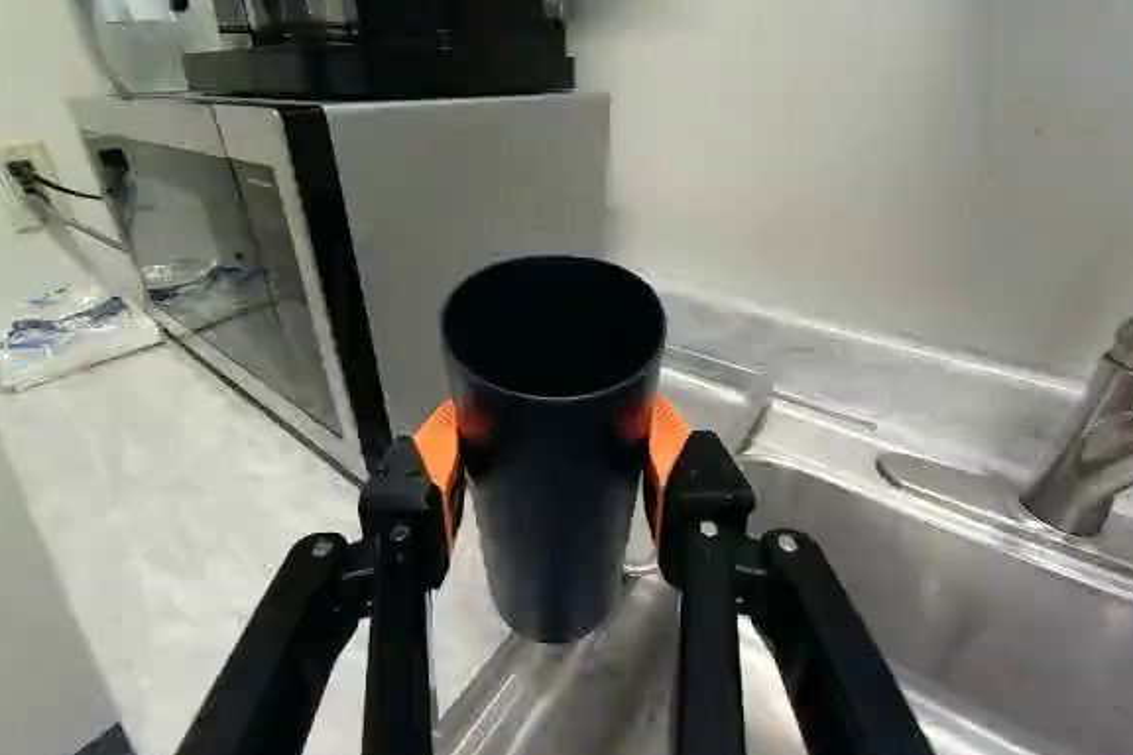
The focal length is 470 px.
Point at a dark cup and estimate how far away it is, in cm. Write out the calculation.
Position in the image: (555, 341)
Edge pixels: (553, 256), (553, 641)
Span in pixels = 641 - 256 = 385 px
True span ~ 16.3 cm
Depth = focal length * true span / span in pixels = 470 * 16.3 / 385 = 19.9 cm
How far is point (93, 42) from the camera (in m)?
0.486
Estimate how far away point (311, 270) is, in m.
0.312
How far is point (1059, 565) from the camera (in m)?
0.359
